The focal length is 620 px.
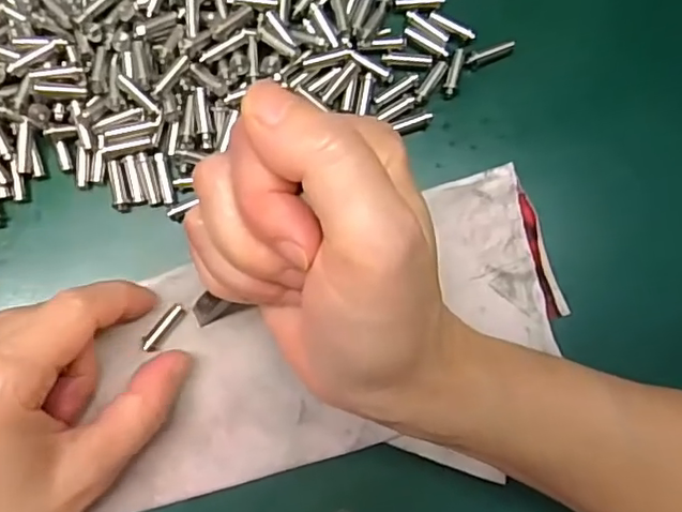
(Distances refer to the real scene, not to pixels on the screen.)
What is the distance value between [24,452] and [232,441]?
7.7cm

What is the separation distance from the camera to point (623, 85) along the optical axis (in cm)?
44.7

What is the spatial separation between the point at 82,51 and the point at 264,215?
0.460 feet

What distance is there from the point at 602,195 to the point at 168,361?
375 mm

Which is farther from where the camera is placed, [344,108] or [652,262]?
[652,262]

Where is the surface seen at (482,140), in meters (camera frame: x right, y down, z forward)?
(0.058, -0.049, 0.265)

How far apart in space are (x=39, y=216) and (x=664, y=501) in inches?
9.38

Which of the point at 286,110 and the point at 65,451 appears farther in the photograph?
the point at 65,451

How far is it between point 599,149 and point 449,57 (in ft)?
0.855

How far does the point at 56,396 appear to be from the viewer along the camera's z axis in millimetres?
213

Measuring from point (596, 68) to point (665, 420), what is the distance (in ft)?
1.138

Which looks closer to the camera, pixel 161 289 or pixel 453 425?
pixel 453 425

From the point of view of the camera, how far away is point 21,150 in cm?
23.5

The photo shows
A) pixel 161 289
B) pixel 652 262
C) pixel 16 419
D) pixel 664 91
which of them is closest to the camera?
pixel 16 419

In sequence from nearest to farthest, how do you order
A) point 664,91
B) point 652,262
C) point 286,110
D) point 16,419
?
1. point 286,110
2. point 16,419
3. point 664,91
4. point 652,262

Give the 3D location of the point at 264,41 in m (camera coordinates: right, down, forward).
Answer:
(-0.031, -0.087, 0.247)

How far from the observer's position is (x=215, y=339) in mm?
239

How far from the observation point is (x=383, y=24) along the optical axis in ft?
0.864

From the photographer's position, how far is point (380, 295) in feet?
0.489

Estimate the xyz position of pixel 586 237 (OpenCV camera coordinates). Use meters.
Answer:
(0.191, -0.016, 0.507)

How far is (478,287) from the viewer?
252mm

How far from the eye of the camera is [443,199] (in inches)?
9.93

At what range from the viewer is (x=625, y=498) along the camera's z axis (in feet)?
0.634
